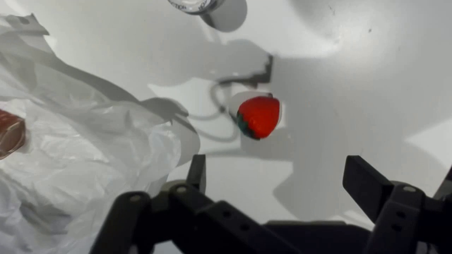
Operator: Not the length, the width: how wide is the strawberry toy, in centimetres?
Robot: 4.4 cm
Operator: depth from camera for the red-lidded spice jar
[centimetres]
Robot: 31.3 cm
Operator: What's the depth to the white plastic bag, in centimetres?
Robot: 27.5 cm
